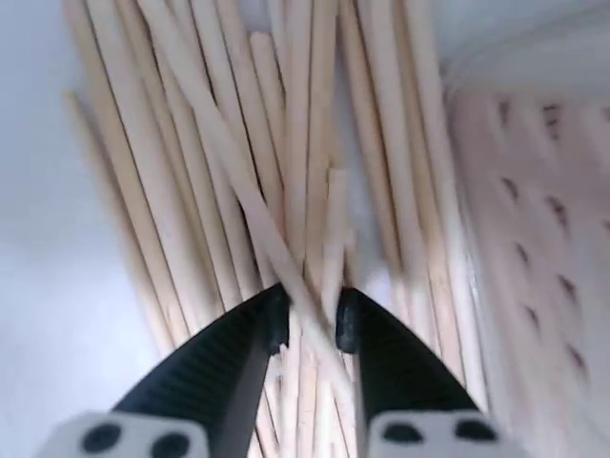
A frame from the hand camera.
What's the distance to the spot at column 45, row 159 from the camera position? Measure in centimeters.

Close to 11.3 centimeters.

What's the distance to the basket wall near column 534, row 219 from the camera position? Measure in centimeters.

Close to 8.3 centimeters.

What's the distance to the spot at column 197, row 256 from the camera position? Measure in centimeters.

Close to 12.3 centimeters.

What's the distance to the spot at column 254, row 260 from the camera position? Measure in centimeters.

Close to 12.6 centimeters.

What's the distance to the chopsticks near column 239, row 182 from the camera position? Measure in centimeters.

Close to 11.5 centimeters.

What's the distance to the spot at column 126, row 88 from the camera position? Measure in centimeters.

Close to 10.6 centimeters.

